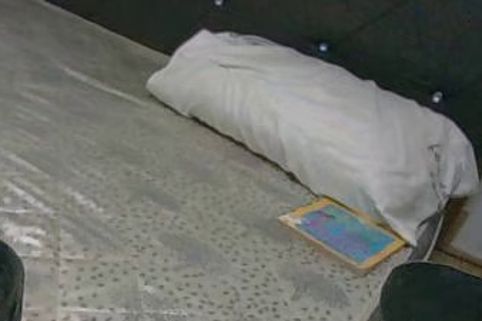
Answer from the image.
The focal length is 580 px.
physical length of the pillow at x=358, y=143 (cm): 62
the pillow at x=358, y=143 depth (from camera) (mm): 1012
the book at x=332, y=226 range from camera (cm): 95
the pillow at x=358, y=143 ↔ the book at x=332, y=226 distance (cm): 17
